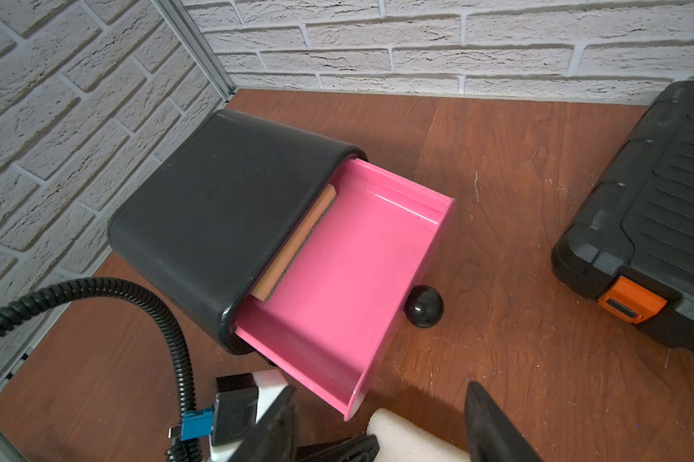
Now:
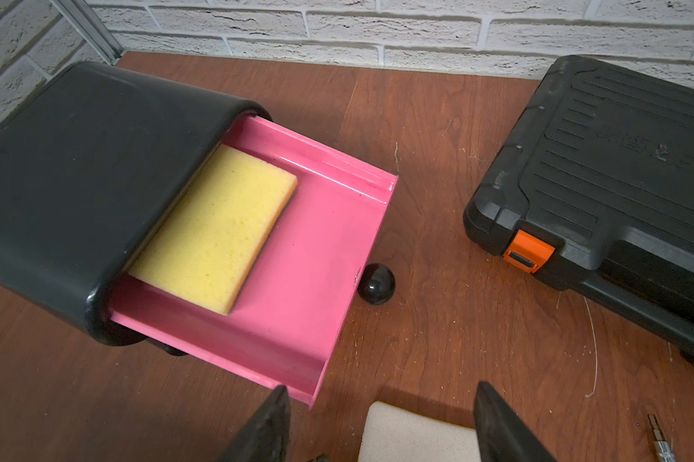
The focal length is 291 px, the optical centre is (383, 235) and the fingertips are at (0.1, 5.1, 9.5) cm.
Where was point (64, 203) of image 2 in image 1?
[208, 231]
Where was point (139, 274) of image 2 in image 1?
[256, 294]
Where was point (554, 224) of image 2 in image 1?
[668, 274]
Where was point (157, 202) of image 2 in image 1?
[278, 235]
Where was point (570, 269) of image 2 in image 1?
[688, 327]
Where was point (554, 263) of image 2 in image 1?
[666, 317]
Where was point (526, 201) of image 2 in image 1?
[631, 246]
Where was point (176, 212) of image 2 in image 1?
[287, 243]
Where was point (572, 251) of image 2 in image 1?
[690, 307]
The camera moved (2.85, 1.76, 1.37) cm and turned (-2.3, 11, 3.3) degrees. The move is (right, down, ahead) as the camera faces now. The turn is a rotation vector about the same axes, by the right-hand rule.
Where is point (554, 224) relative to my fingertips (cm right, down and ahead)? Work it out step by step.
In image 1: (668, 274)
Lens distortion: small
Without the rotation = (668, 274) rotated by (2.3, -11, -3.3) degrees = (575, 245)
Disparity in x = 575 - 554 = 21 px
Pixels from centre = 575 - 383 = 192 px
Depth = (focal length · move right - pixels from centre · move ahead) / disparity = (291 · 2.85 - 192 · 1.37) / 21 = (829.35 - 263.04) / 21 = 566.31 / 21 = 27.0 cm
Right of the camera = (x - centre x) · depth / focal length = (554 - 383) · 27.0 / 291 = 15.9 cm
Down from the camera = (y - centre y) · depth / focal length = (224 - 235) · 27.0 / 291 = -1.0 cm
From the fingertips = (right, down, depth) - fingertips = (15.9, -1.0, 27.0) - (0.1, 5.1, 9.5) = (15.8, -6.1, 17.5) cm
Is that point where the fingertips would close? no
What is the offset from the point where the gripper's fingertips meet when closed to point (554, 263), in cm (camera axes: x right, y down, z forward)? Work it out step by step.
In image 1: (666, 317)
Lens distortion: small
Without the rotation = (666, 317) rotated by (2.3, -11, -3.3) degrees = (575, 281)
Disparity in x = 575 - 554 = 21 px
Pixels from centre = 575 - 383 = 192 px
Depth = (focal length · move right - pixels from centre · move ahead) / disparity = (291 · 2.85 - 192 · 1.37) / 21 = (829.35 - 263.04) / 21 = 566.31 / 21 = 27.0 cm
Right of the camera ≈ 16.0 cm
Down from the camera ≈ 2.4 cm
From the fingertips = (right, down, depth) - fingertips = (16.0, 2.4, 27.0) - (0.1, 5.1, 9.5) = (15.9, -2.7, 17.5) cm
Is that point where the fingertips would close? no
